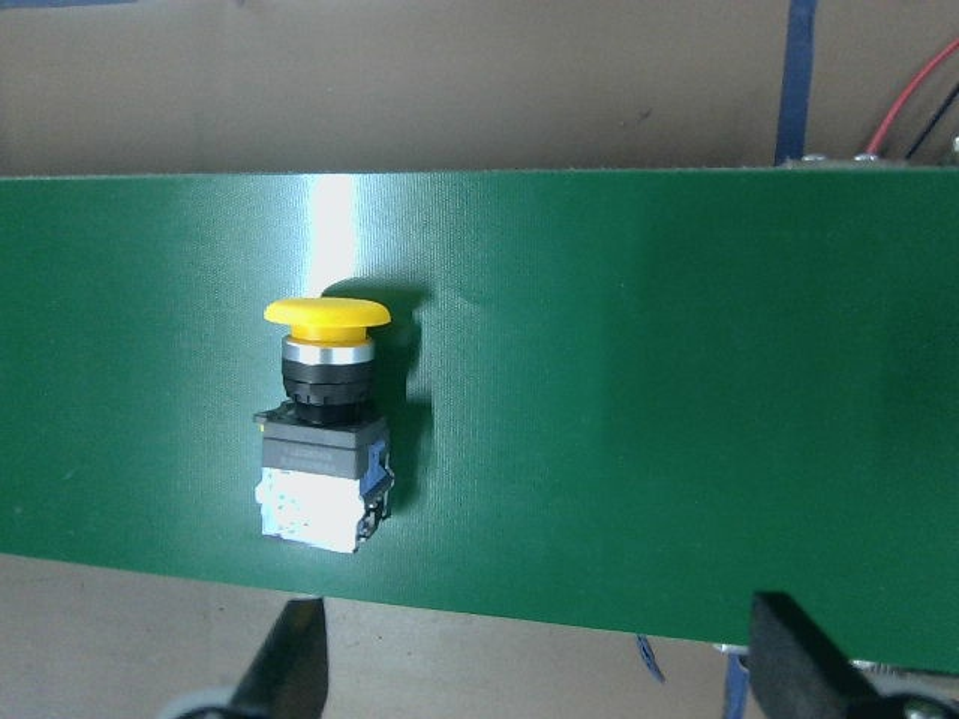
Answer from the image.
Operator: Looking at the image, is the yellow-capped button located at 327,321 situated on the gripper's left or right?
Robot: Pretty sure it's left.
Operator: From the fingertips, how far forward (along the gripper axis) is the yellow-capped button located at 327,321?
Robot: Roughly 0.060 meters ahead of the tips.
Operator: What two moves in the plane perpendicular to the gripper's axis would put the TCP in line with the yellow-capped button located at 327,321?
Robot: It's 0.059 meters left and 0.063 meters up.
